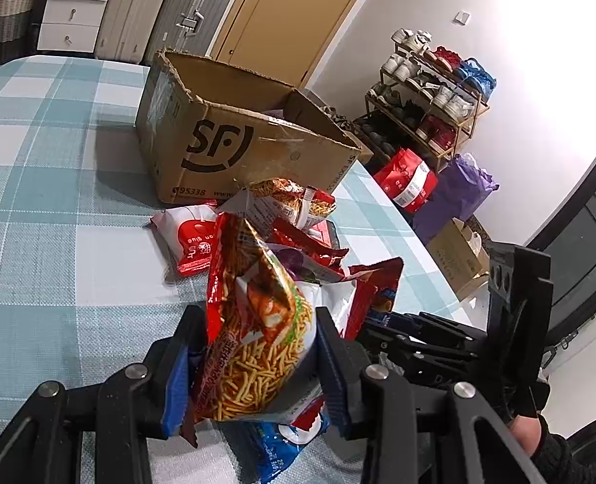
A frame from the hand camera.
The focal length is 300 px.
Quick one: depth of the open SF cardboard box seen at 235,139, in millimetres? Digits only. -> 231
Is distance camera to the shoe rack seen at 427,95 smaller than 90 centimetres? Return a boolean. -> False
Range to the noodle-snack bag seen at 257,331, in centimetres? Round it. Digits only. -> 9
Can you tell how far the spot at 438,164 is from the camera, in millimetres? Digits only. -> 1520
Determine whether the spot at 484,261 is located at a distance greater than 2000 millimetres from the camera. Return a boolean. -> False
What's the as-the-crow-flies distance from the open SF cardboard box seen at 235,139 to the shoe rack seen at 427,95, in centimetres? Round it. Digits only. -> 158
